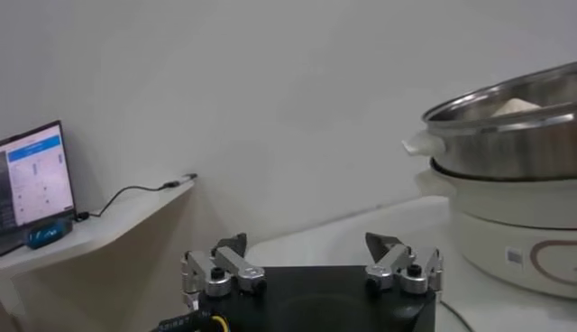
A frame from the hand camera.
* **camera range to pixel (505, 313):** 33 cm
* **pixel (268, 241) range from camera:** 78 cm
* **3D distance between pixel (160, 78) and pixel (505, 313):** 78 cm
